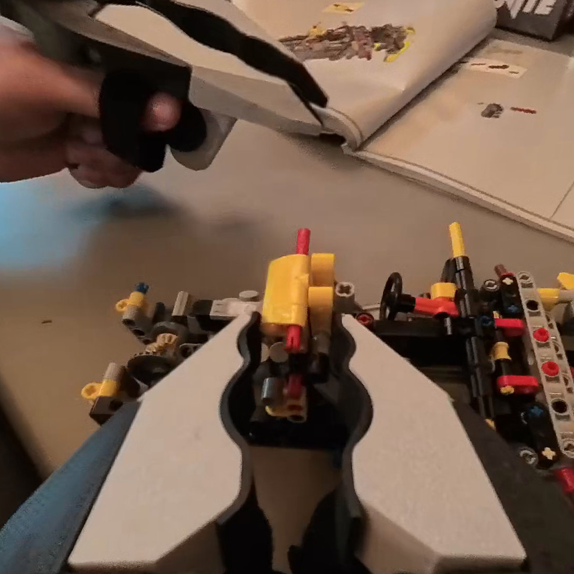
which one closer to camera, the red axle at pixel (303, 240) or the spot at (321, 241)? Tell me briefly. I'd say the red axle at pixel (303, 240).
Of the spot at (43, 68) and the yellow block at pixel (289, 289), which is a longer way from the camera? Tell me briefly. I think the spot at (43, 68).
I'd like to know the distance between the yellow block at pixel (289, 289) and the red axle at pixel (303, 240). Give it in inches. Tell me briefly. Just about 1.1 inches.
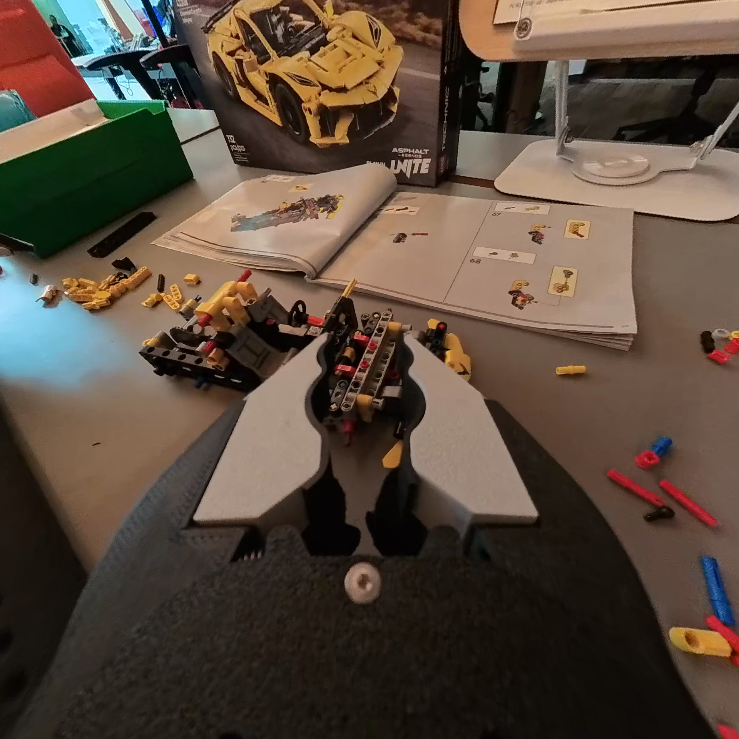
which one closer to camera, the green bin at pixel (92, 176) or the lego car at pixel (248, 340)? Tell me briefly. I'd say the lego car.
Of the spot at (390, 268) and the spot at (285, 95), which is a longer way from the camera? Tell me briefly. I think the spot at (285, 95).
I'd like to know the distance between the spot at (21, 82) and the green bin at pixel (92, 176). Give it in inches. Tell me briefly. Just about 38.3 inches.
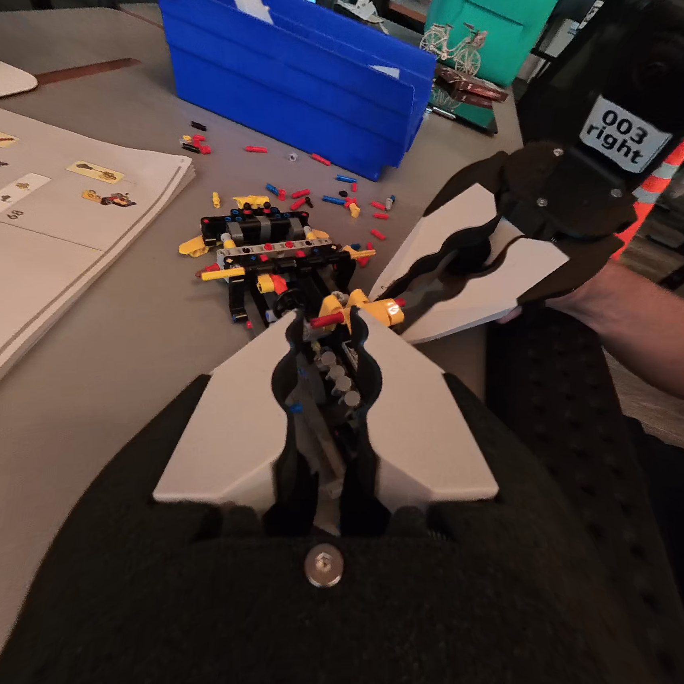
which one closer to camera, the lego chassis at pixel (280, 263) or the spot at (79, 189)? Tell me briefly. I'd say the lego chassis at pixel (280, 263).
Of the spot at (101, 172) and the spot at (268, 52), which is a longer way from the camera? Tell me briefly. I think the spot at (268, 52).
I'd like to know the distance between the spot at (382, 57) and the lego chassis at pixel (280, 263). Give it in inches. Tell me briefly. Just about 17.5 inches.
